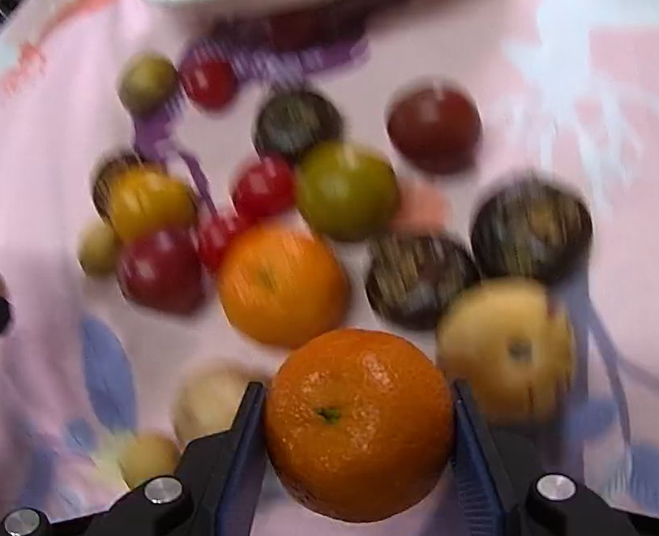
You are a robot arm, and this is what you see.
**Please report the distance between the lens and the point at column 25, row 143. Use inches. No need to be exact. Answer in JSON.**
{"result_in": 14}

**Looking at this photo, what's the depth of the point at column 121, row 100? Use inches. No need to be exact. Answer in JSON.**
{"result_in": 11}

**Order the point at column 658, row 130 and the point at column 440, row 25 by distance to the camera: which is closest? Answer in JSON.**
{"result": "point at column 658, row 130"}

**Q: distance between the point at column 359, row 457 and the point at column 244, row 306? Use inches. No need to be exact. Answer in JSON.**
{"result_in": 4}

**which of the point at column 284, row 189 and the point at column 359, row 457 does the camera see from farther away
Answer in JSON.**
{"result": "point at column 284, row 189"}

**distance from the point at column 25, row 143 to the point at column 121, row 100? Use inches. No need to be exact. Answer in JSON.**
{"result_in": 5}

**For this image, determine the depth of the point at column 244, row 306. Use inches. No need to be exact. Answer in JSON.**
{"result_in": 7}

